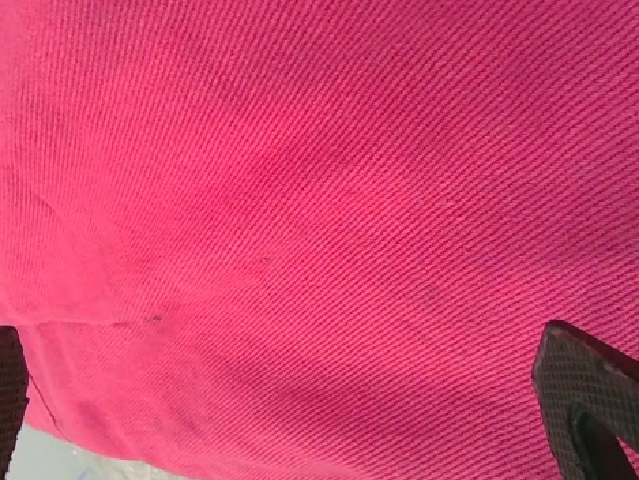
<question>whats the distance to the fabric at pixel <277, 124> from the gripper fingers
Measure in cm. A rough figure will do. Return JSON.</question>
<answer>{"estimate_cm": 5}</answer>
